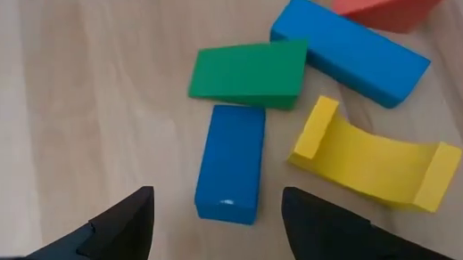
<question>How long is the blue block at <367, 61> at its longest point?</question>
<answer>It's about 7.4 centimetres long.</answer>
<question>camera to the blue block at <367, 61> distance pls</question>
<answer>Close to 14.2 centimetres.</answer>
